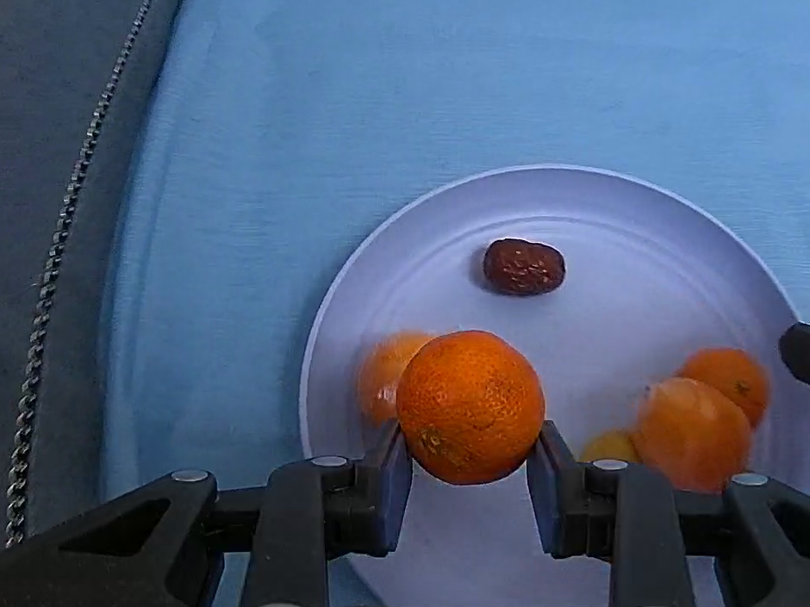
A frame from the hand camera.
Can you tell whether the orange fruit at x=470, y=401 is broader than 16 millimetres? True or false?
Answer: True
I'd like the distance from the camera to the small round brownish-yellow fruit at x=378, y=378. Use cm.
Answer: 20.8 centimetres
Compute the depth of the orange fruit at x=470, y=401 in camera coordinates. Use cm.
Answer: 13.1 centimetres
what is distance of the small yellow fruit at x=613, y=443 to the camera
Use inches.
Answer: 8.4 inches
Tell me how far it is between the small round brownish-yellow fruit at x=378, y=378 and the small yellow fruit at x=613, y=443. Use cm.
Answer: 8.3 centimetres
